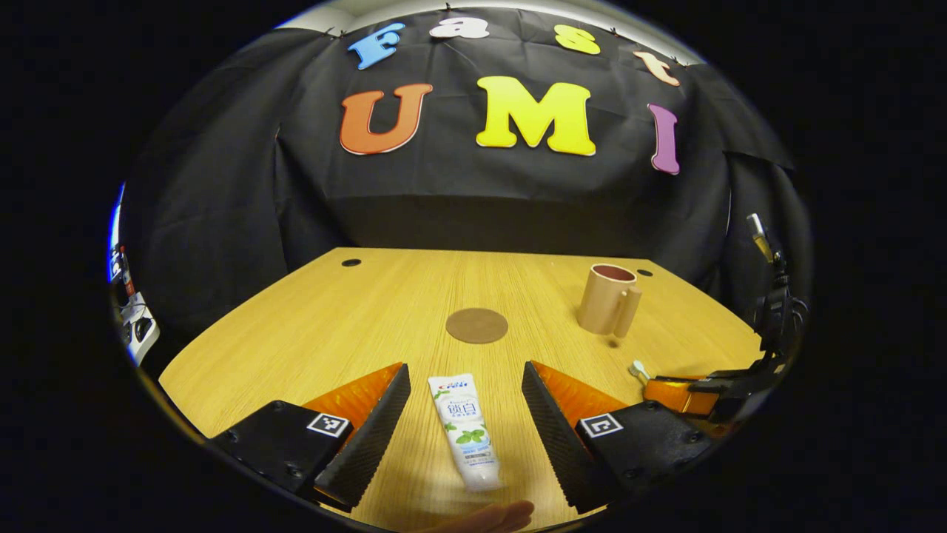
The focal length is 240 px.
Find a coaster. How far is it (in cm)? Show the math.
Position in the image: (476, 326)
Edges: (445, 325), (507, 325)
Size in pixels = 507 - 445 = 62 px
Physical size ≈ 9.1 cm
Depth = focal length × physical size / size in pixels = 240 × 9.1 / 62 = 35.2 cm
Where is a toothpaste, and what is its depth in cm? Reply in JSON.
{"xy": [465, 433], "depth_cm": 15.3}
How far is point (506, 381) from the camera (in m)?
0.23
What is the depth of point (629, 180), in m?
0.60
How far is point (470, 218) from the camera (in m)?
0.68
